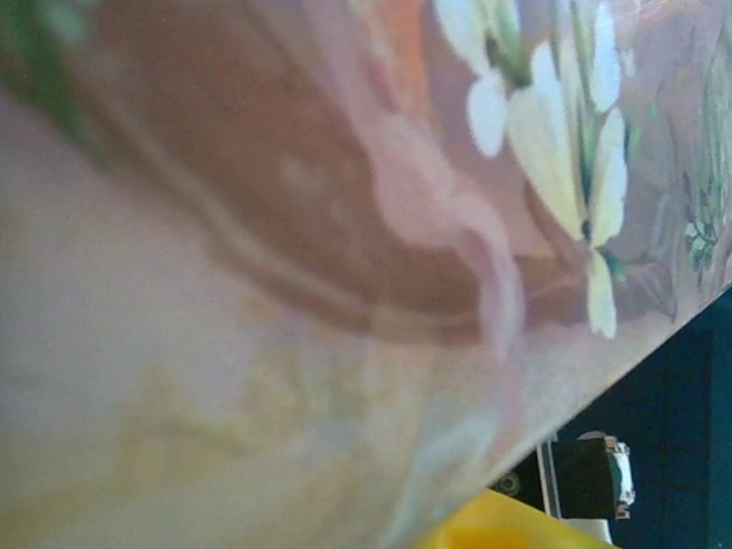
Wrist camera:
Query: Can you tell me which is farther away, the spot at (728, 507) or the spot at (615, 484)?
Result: the spot at (728, 507)
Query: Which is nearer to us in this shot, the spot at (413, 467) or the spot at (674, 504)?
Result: the spot at (413, 467)
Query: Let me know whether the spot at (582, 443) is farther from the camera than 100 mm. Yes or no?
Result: yes
